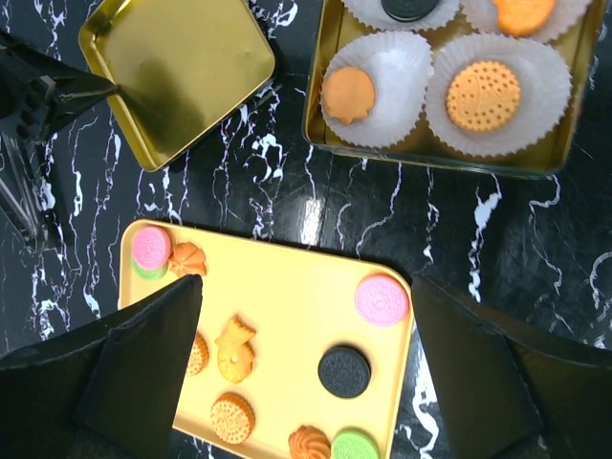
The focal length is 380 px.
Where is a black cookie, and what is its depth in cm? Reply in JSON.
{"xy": [345, 373], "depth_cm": 32.1}
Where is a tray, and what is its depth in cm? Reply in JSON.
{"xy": [185, 61], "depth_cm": 35.9}
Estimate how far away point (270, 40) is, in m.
0.327
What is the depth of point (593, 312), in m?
0.265
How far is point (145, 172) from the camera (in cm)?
39.3
